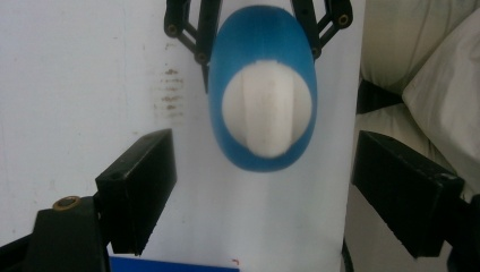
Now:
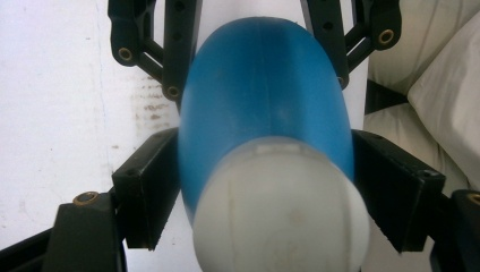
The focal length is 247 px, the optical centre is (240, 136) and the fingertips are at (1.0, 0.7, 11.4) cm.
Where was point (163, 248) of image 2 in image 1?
[173, 226]
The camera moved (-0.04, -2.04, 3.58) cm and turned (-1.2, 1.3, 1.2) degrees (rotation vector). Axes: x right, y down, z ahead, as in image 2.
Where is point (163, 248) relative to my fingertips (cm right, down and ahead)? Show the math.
Same point in image 1: (173, 226)
Lens distortion: small
With the camera's turn undone = (173, 226) rotated by (1.2, -1.3, -1.2) degrees = (169, 222)
Shift in y = 222 - 248 = -26 px
Pixels from centre = 222 - 136 = 86 px
Depth = (focal length · move down - pixels from centre · move ahead) / shift = (247 · (-2.04) - 86 · 3.58) / (-26) = (-503.88 - 307.88) / (-26) = -811.76 / (-26) = 31.2 cm
Right of the camera ≈ -9.8 cm
Down from the camera ≈ 14.3 cm
Offset = (right, down, depth) - fingertips = (-9.8, 14.3, 31.2) - (1.0, 0.7, 11.4) = (-10.8, 13.6, 19.8) cm
Between the fingers? no
